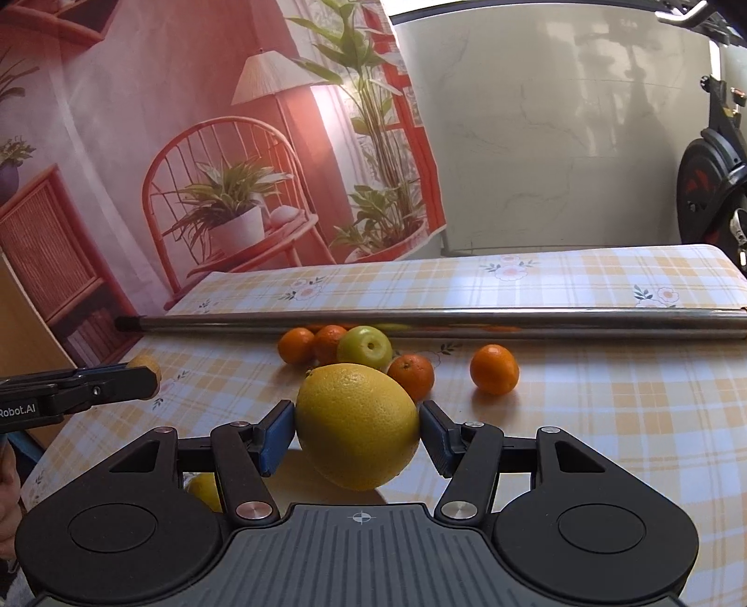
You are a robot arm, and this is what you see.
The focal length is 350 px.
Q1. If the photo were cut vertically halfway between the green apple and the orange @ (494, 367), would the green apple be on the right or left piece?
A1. Left

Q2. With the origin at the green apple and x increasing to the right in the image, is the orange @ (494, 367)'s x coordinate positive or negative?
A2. Positive

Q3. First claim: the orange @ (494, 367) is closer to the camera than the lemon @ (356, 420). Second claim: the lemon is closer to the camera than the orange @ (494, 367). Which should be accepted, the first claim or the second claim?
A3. The second claim

